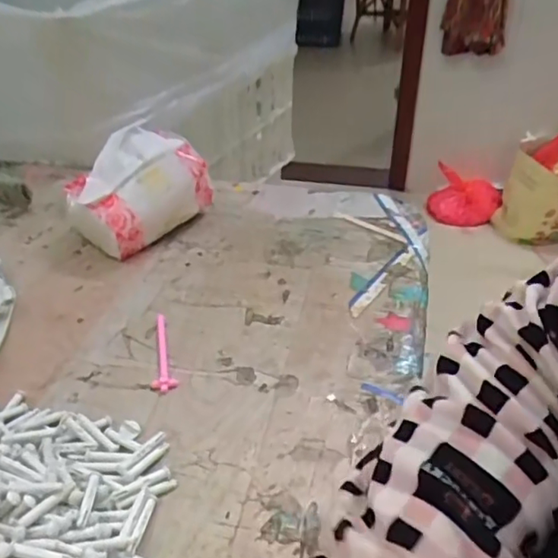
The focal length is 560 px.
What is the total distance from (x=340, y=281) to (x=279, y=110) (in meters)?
0.868

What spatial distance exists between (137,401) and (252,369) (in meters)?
0.091

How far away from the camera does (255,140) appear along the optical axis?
4.271ft

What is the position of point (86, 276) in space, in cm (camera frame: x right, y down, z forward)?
(-19.6, -0.3, 57.5)

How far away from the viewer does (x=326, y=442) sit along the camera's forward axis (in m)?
0.395

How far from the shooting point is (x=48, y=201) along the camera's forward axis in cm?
70.0

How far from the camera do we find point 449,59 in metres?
2.275

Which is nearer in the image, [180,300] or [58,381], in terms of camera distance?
[58,381]

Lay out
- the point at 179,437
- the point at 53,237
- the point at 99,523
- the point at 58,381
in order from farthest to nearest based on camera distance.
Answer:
1. the point at 53,237
2. the point at 58,381
3. the point at 179,437
4. the point at 99,523

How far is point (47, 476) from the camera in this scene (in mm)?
364

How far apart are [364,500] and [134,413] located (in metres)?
0.208

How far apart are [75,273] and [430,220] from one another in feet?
5.526

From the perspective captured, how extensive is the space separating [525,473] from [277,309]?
0.951 feet

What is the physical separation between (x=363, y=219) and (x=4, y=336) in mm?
385

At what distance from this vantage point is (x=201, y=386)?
1.460 feet

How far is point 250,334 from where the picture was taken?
0.491 metres

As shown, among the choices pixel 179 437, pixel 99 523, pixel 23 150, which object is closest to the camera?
pixel 99 523

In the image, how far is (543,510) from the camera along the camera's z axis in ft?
0.840

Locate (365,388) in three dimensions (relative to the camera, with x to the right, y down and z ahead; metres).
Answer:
(0.067, 0.084, 0.437)

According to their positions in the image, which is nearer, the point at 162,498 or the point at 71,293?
the point at 162,498

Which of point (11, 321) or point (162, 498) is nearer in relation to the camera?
point (162, 498)

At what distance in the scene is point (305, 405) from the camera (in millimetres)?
424

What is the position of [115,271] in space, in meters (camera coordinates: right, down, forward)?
(-0.167, -0.008, 0.574)
